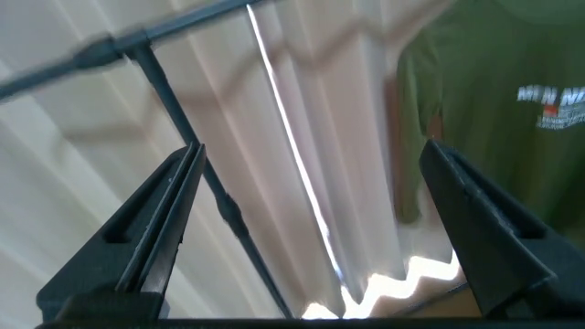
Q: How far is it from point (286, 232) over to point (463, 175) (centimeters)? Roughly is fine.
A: 78 cm
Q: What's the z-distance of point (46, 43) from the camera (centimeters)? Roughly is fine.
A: 47 cm
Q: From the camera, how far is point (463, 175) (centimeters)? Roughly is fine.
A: 13 cm
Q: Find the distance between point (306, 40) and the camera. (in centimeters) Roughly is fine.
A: 61 cm
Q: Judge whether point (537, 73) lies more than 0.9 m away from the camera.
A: No
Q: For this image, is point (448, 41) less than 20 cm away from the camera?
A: No
